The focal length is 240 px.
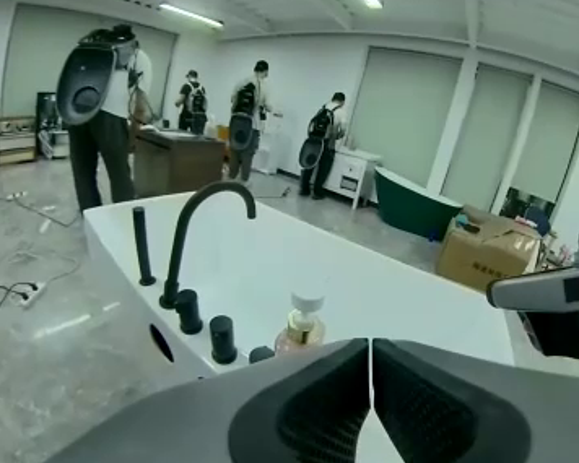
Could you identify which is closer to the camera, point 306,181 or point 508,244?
point 508,244

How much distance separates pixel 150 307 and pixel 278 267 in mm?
695

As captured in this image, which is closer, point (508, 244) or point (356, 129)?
point (508, 244)

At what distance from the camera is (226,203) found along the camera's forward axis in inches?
54.28

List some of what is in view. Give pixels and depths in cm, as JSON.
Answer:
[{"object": "bottle", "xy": [304, 325], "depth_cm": 27.6}]

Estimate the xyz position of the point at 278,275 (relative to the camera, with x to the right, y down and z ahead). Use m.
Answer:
(-0.054, 0.210, 1.197)

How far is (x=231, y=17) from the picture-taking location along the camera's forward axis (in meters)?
3.543

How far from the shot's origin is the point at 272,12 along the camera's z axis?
3.464 m

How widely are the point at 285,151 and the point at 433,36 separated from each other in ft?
9.833

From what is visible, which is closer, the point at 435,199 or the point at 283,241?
the point at 283,241

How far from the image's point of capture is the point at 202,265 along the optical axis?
1328mm

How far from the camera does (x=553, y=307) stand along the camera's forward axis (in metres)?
0.116

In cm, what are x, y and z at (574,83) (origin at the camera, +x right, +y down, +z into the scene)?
(337.7, -190.0, 138.4)

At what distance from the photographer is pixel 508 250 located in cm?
144.1

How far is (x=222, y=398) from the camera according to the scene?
0.074 m

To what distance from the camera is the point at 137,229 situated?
55.6 centimetres

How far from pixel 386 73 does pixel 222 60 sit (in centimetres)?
363.2

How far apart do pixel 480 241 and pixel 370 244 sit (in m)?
1.128
